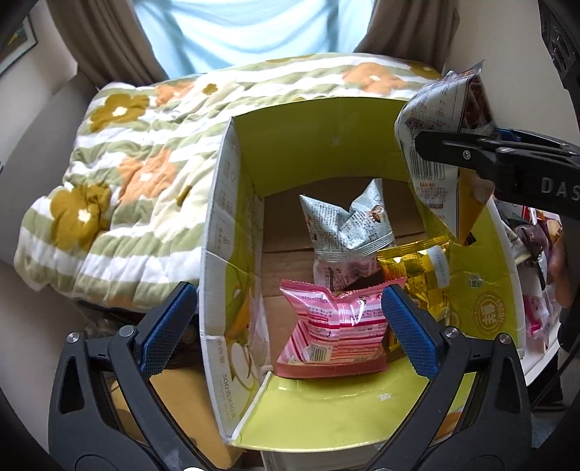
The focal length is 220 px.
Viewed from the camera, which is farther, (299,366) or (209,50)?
(209,50)

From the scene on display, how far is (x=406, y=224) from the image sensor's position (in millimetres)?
280

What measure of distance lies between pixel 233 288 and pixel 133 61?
4.532 ft

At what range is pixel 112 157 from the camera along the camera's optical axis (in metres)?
0.589

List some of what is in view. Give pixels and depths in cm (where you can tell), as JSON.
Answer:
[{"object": "gold packet", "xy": [417, 267]}, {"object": "pink snack packet", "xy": [336, 325], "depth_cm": 17.1}, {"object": "open cardboard box", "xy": [315, 145], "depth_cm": 26.7}, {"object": "silver packet", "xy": [347, 224], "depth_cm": 21.2}]

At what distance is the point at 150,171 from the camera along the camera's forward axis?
63.9 centimetres

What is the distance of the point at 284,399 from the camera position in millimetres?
167

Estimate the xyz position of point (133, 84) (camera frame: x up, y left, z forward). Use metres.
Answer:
(0.804, 0.901, 0.867)

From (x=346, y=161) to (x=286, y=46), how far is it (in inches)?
47.25

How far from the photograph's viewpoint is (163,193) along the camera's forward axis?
594 millimetres

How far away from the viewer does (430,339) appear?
6.6 cm

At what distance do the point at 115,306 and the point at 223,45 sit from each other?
4.453ft

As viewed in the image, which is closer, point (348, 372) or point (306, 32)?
point (348, 372)

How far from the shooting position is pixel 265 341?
22.5 centimetres

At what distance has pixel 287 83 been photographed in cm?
81.5

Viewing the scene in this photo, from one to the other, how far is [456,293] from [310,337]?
17.1cm

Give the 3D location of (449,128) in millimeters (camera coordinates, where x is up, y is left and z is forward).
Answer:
(63, -106, 109)

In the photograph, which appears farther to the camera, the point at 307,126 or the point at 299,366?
the point at 307,126
